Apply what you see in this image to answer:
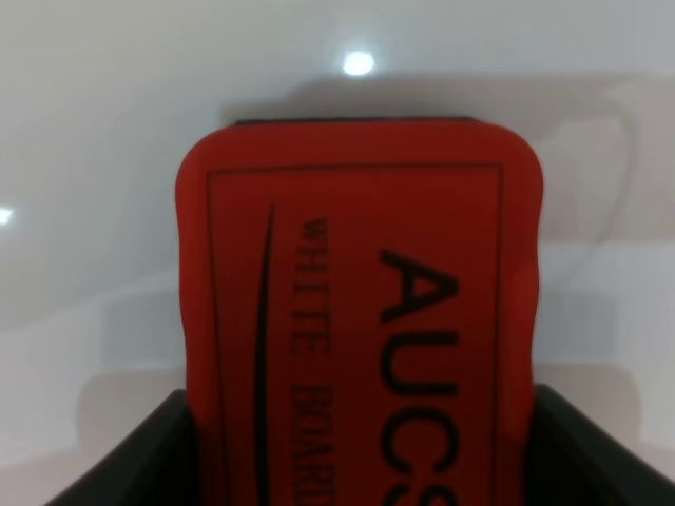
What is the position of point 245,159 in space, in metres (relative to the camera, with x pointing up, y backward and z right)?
(0.014, -0.089, -0.014)

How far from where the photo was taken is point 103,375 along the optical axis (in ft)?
0.377

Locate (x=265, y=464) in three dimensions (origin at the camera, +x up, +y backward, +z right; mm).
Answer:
(-31, -95, -11)

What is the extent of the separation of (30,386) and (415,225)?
76 mm

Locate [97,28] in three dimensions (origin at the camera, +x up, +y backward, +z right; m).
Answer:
(0.036, -0.101, -0.038)

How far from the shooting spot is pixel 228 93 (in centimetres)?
10.4

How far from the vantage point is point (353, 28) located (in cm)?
10.2

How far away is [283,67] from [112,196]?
1.40 inches

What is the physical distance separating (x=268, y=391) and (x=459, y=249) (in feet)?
0.113

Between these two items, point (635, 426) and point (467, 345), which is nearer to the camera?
point (467, 345)

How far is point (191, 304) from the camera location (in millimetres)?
92

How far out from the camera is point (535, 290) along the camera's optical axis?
9.2cm

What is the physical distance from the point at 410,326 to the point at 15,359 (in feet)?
0.234

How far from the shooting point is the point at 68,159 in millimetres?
106

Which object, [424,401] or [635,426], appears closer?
[424,401]

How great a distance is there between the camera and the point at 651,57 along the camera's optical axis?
10.4 cm

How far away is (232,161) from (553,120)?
54 mm

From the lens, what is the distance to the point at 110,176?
10.6 centimetres

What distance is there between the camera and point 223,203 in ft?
0.294
